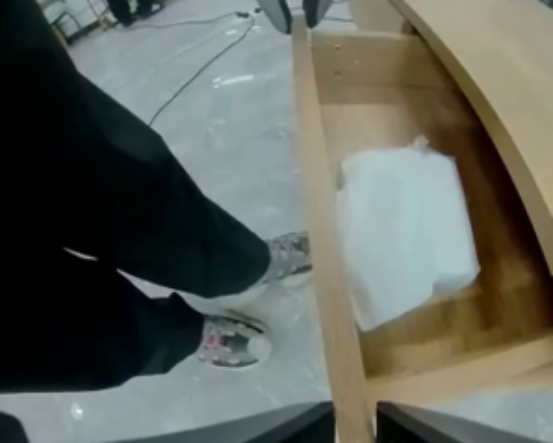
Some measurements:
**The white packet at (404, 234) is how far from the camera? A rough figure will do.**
The camera is 130 mm from the white packet at (404, 234).

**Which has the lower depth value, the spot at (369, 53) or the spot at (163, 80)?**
The spot at (369, 53) is in front.

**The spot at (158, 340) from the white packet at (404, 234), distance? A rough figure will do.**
It's about 417 mm.

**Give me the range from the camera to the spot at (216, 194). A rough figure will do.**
Roughly 729 mm from the viewpoint.

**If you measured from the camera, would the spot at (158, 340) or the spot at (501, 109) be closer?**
It looks like the spot at (501, 109) is nearer.

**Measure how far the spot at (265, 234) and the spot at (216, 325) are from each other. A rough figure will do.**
Roughly 246 mm.

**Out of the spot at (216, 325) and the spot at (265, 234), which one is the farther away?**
It would be the spot at (265, 234).

